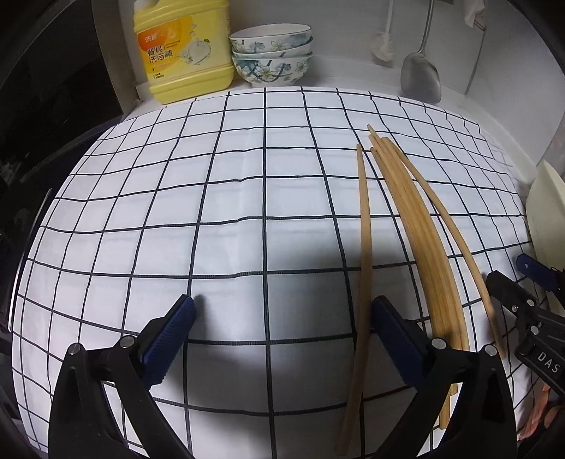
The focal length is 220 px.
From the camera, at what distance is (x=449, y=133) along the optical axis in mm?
219

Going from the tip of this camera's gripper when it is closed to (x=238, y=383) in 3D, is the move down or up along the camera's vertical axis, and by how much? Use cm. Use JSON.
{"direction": "down", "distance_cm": 4.0}

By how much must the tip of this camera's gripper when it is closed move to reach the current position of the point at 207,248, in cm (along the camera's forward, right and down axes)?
(0.0, -4.7, -2.7)

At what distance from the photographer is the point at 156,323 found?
0.076 meters

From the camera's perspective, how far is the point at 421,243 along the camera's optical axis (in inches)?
5.06

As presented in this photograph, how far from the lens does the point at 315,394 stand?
86 millimetres

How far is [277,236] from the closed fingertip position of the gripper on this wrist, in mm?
35

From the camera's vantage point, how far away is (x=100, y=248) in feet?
0.424

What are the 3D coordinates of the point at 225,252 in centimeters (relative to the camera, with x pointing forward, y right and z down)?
(12.9, -3.5, 1.0)

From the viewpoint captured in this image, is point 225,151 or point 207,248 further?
point 225,151

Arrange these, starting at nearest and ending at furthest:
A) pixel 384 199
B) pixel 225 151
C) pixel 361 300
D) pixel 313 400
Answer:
pixel 313 400 → pixel 361 300 → pixel 384 199 → pixel 225 151

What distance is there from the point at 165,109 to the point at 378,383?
350mm

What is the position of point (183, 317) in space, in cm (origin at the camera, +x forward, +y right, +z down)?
(9.2, -4.8, 3.9)

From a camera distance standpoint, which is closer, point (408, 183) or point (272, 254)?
point (272, 254)

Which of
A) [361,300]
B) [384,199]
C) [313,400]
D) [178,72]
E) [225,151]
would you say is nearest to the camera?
[313,400]

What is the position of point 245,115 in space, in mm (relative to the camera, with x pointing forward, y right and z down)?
(211, -40, -133)

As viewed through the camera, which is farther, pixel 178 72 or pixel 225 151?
pixel 178 72

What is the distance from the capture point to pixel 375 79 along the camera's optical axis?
31.3cm

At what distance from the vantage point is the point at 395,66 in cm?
28.2

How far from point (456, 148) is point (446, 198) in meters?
0.131

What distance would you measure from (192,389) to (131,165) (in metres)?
0.213

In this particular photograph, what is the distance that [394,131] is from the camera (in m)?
0.208

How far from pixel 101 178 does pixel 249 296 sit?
8.39 inches

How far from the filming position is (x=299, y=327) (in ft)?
0.347

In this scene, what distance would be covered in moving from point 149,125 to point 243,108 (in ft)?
0.409

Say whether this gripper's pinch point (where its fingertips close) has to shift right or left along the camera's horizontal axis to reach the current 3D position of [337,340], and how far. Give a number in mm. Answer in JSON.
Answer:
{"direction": "right", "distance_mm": 29}

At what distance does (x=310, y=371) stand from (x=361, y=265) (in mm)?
68
